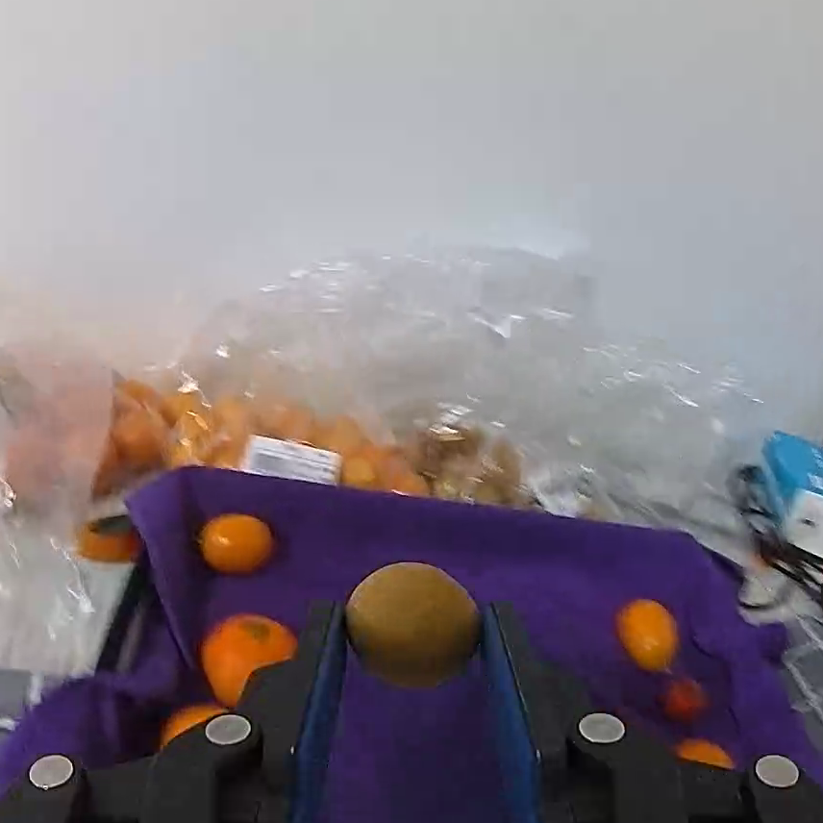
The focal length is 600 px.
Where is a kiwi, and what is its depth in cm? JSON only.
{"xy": [412, 634], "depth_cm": 11.1}
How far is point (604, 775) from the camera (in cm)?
6.9
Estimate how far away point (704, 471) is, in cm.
45.9
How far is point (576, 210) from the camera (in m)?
0.40
